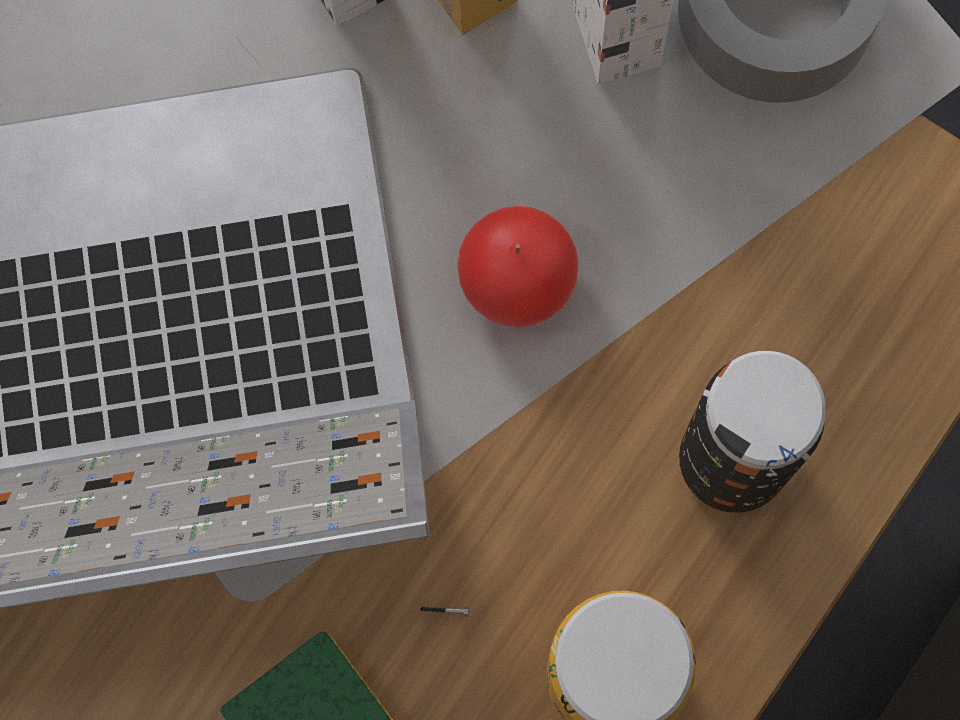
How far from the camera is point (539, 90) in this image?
1099 millimetres

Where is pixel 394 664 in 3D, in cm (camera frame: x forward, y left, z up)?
(102.9, 4.6, -16.5)

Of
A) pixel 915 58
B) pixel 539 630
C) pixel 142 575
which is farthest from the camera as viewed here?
pixel 915 58

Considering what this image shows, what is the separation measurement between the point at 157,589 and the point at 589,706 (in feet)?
0.893

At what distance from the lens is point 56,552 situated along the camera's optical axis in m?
0.905

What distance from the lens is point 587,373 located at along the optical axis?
1.062 metres

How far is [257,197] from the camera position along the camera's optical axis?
3.528ft

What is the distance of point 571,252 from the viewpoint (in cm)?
103.0

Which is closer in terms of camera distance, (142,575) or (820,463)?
(142,575)

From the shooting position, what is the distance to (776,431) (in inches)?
35.52

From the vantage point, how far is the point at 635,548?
3.412 feet

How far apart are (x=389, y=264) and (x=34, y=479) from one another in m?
0.226

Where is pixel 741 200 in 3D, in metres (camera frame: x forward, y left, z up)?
(1.082, -0.149, 0.091)

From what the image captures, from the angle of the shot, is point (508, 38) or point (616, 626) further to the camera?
point (508, 38)

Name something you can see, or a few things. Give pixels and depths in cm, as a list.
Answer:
- bolt (447, 610): 103.1 cm
- laptop (199, 340): 105.8 cm

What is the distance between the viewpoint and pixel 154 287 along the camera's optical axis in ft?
3.491

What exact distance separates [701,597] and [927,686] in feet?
2.239

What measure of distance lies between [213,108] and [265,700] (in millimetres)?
337
